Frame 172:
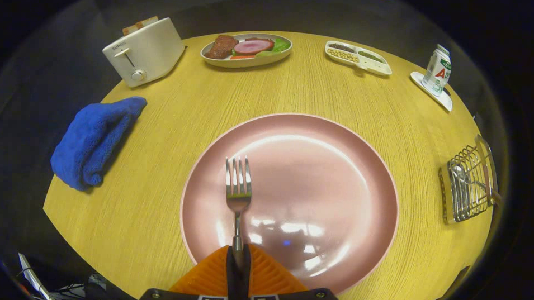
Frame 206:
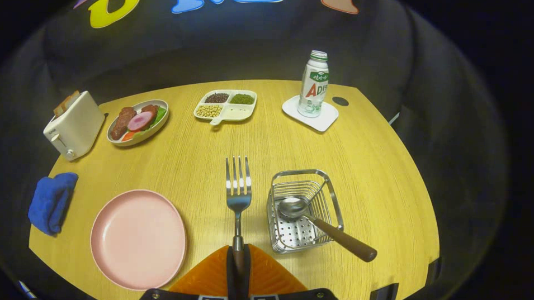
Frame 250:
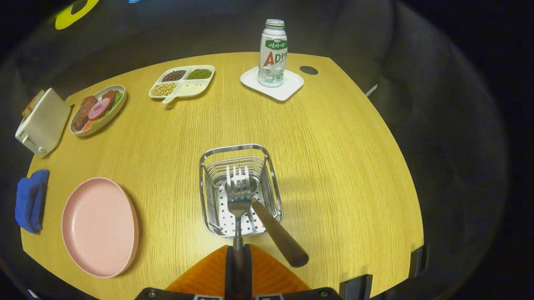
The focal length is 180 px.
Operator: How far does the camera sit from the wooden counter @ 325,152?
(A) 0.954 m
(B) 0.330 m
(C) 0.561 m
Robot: B
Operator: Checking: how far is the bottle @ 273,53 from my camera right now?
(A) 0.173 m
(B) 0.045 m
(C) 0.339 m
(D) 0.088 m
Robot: C
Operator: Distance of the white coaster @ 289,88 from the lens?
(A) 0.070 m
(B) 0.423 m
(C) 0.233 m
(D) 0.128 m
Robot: B
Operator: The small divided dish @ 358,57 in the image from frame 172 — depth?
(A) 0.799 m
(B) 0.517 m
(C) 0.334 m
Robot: C
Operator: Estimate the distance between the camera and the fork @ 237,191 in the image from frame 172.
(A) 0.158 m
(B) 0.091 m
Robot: A
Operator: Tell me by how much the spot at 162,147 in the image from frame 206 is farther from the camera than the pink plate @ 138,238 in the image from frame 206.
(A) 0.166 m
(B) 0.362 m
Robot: A
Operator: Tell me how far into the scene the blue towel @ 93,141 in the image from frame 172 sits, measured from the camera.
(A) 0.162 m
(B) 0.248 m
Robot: A
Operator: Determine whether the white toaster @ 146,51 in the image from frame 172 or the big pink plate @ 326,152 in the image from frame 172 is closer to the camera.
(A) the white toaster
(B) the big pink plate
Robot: B
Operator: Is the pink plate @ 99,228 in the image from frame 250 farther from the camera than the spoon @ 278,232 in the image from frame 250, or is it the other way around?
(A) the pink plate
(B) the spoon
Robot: A
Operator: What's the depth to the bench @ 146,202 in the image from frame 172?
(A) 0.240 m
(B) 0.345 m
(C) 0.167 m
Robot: C
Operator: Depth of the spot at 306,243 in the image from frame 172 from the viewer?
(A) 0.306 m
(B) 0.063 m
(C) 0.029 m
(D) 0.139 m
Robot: D
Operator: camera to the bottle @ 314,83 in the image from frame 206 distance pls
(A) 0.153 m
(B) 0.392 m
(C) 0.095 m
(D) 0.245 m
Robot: B
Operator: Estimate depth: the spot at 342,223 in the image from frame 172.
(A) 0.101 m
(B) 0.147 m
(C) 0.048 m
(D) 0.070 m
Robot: B
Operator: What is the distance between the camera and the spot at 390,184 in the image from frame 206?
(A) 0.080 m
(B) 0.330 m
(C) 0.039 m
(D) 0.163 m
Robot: B
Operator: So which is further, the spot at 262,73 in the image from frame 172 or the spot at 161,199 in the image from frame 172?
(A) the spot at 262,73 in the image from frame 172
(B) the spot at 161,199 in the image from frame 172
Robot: A
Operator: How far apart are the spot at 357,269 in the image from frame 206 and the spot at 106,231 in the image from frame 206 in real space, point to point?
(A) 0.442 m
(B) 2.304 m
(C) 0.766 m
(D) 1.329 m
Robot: A
